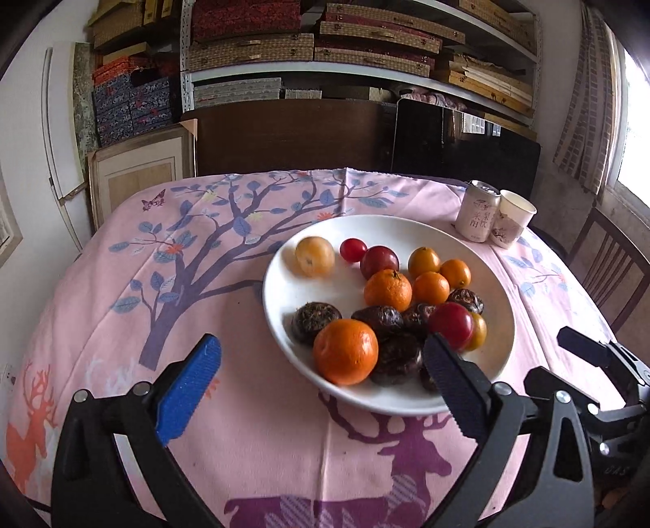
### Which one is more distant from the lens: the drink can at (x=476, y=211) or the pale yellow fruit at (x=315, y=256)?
The drink can

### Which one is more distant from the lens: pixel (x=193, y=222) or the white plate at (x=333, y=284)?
Pixel (x=193, y=222)

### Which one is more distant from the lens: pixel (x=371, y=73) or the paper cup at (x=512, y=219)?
Pixel (x=371, y=73)

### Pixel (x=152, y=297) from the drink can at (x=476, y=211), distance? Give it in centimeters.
Around 45.6 centimeters

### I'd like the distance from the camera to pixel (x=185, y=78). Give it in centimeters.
Around 72.1 centimeters

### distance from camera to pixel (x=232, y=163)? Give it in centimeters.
Around 98.2 centimeters

